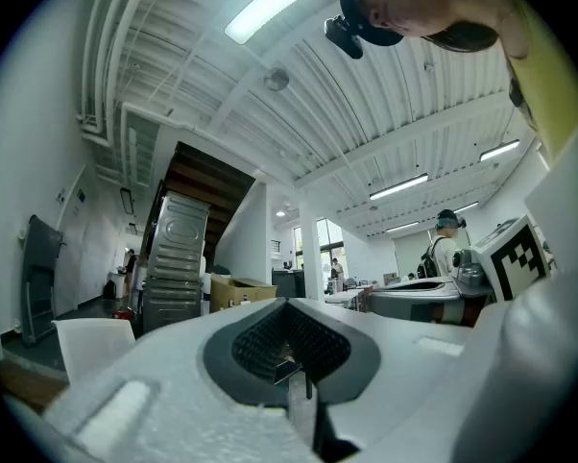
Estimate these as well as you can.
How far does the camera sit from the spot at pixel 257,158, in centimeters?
The camera is 185.1 centimeters from the spot at pixel 257,158.
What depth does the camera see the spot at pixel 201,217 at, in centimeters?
136.7 centimeters.
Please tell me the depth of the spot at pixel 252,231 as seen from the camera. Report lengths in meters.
The spot at pixel 252,231 sits about 2.170 meters away.
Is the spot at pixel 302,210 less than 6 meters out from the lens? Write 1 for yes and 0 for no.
1
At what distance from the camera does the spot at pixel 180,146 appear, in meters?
Depth: 1.439 meters.
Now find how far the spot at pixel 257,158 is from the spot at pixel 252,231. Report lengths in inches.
42.7 inches or so.
